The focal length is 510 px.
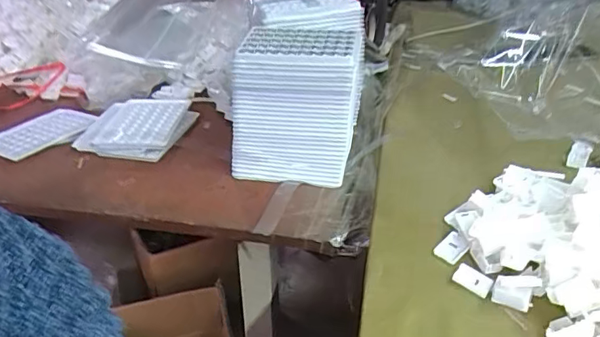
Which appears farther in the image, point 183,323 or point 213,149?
point 183,323

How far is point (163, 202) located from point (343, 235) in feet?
0.651

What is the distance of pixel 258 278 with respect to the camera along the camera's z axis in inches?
24.79

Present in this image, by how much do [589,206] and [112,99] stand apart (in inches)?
24.00

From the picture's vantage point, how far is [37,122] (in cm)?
71.2

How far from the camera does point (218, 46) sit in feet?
2.713

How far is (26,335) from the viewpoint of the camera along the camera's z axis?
28.4 cm

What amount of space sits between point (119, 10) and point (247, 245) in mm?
787

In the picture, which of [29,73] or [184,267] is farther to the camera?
[184,267]

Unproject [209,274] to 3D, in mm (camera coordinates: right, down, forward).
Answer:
(-193, 225, 1074)

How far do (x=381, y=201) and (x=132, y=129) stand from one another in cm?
35.6

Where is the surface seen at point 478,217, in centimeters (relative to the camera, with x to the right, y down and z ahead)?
(14.3, 3.9, 40.5)

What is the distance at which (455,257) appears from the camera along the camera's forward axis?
402 millimetres

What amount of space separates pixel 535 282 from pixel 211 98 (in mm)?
532

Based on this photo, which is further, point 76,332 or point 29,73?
point 29,73

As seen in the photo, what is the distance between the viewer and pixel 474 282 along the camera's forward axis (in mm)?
377

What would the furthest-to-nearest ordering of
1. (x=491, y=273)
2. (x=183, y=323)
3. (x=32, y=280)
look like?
(x=183, y=323), (x=491, y=273), (x=32, y=280)

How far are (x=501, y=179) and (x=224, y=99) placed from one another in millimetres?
418

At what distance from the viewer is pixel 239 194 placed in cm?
55.5

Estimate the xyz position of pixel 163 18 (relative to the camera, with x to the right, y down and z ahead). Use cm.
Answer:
(-23.3, -25.6, 86.1)

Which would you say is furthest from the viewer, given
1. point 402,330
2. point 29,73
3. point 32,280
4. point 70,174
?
point 29,73

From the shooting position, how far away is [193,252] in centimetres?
105.4

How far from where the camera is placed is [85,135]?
647mm
